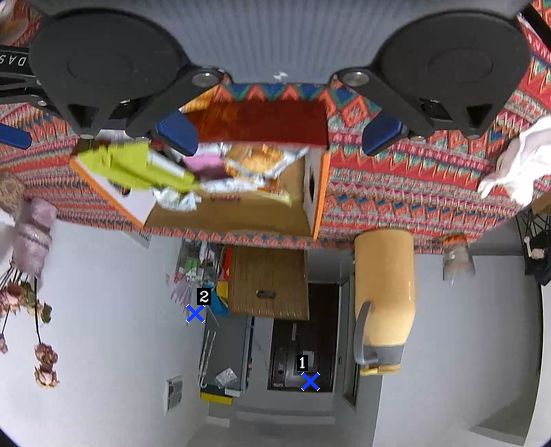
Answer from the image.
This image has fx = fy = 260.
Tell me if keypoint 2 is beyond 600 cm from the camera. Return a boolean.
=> False
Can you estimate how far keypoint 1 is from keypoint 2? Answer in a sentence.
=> The 3D distance between keypoint 2 and keypoint 1 comes to 278.8 cm.
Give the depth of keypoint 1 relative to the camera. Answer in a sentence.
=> From where the picture was taken, keypoint 1 is about 388.2 cm away.
